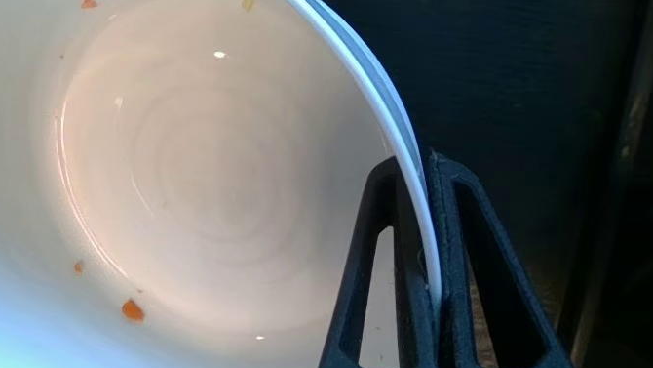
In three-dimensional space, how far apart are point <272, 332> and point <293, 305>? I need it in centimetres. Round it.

The distance is about 1 centimetre.

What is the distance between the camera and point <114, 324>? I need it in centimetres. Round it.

Somewhere near 17 centimetres.

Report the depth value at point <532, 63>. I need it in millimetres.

Depth: 149 millimetres.

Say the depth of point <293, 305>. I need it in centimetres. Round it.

It's roughly 16 centimetres from the lens.

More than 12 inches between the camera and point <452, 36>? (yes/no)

no

